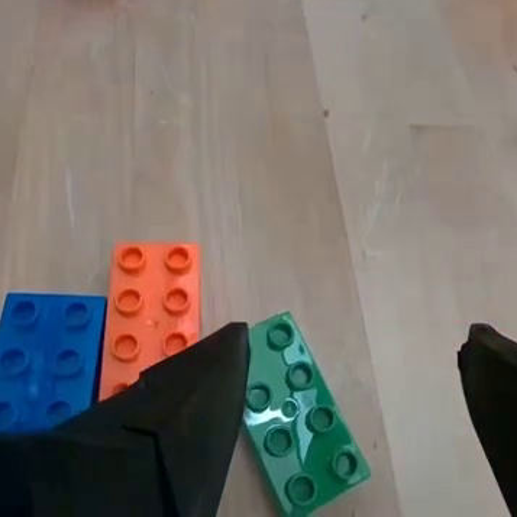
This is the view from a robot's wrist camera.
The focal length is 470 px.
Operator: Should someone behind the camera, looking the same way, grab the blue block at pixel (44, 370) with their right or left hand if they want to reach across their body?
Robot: right
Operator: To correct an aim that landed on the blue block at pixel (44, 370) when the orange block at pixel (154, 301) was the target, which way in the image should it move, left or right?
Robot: right
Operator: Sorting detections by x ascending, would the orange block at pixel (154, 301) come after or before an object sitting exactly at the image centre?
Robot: before
